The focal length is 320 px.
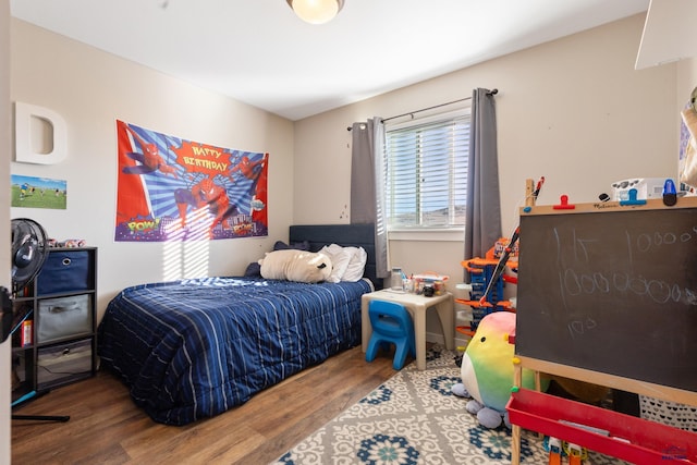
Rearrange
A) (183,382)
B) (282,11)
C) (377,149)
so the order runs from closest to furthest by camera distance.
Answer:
(183,382) < (282,11) < (377,149)

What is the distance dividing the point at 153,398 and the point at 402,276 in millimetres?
2044

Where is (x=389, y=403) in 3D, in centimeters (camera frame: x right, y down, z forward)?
(25, 103, 194)

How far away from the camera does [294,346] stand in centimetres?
234

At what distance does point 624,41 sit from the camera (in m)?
2.14

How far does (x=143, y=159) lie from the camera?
2779 millimetres

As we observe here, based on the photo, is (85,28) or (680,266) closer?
(680,266)

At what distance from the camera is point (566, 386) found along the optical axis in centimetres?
180

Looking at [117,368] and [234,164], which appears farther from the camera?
[234,164]

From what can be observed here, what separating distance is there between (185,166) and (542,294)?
3045 mm

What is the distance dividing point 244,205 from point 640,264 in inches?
129

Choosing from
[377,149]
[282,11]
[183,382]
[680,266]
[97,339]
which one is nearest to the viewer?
[680,266]

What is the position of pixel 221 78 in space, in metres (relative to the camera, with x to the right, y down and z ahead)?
(-1.18, -1.43, 3.00)

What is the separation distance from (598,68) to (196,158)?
336 centimetres

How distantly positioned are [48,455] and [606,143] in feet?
12.0

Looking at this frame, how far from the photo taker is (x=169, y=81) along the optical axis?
9.64 ft

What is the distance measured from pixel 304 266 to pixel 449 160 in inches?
64.8

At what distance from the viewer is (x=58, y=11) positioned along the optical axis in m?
2.09

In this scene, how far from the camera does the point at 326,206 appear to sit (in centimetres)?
379

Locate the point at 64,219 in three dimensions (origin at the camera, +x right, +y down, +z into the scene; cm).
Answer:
(-207, -10, 236)

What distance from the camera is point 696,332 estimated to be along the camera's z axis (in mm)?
1079

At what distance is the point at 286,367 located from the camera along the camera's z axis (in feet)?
7.45

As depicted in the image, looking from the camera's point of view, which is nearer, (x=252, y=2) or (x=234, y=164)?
(x=252, y=2)
